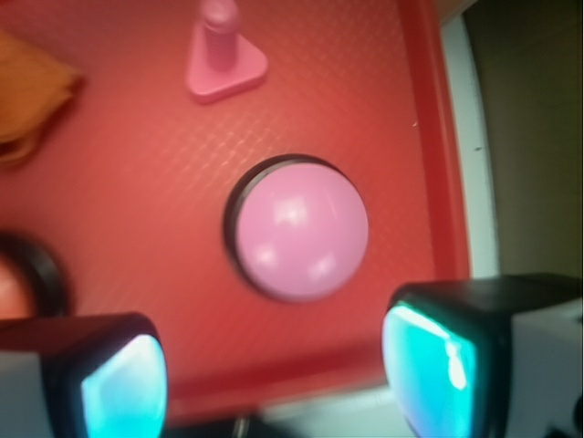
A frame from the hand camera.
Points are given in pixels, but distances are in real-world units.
1. What's the as-the-crow-flies distance from the point at <328, 411> to the point at <419, 272>?
116 millimetres
2. I'd like the distance from the camera to the point at <360, 95>.
197 millimetres
3. Estimate the real-world distance between the point at <360, 95> and the point at <231, 211>.
116 millimetres
4. Find the depth of the point at <218, 261>.
187 millimetres
5. The point at <231, 211> is it farther from camera than the point at <419, 272>? (yes/no)
no
6. is the point at <503, 46> closer than 400 millimetres to the camera
(yes/no)
yes
7. From where this photo was taken, how far away is the point at <328, 411>?
206 millimetres
